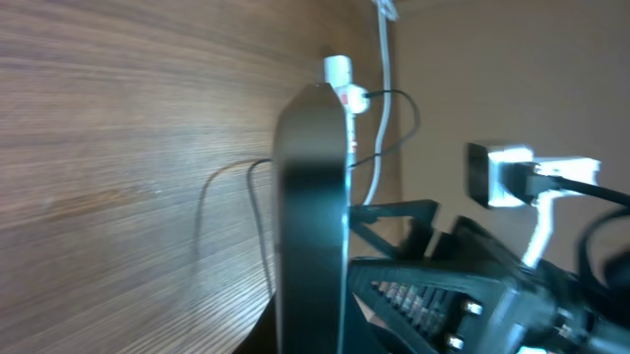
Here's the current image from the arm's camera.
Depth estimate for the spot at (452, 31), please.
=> 0.820 metres
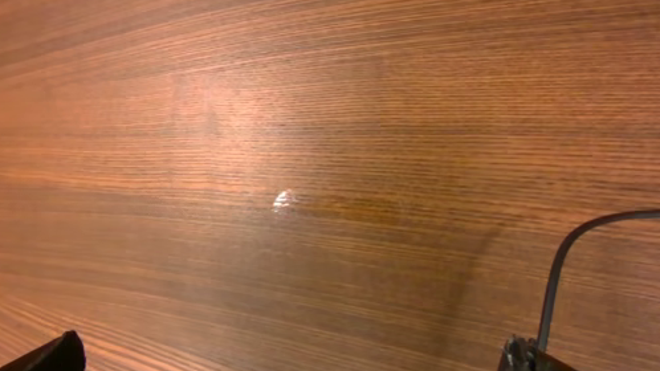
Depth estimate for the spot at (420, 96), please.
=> 0.271 metres
